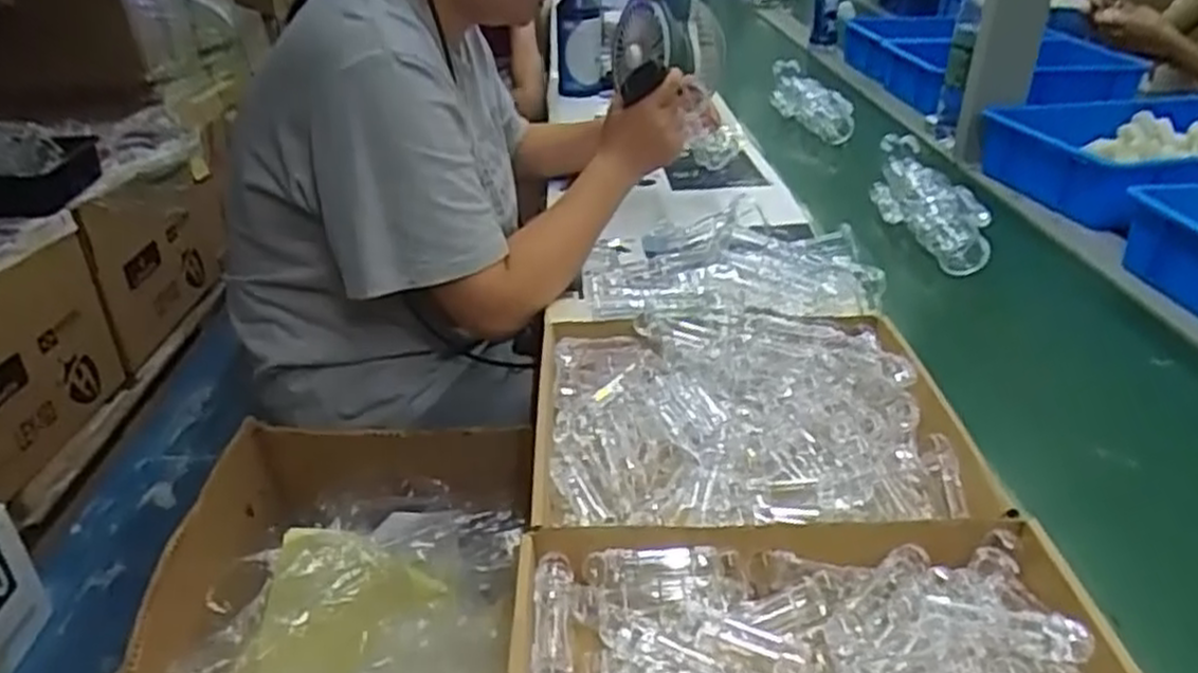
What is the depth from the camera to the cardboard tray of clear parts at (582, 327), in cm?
63.8
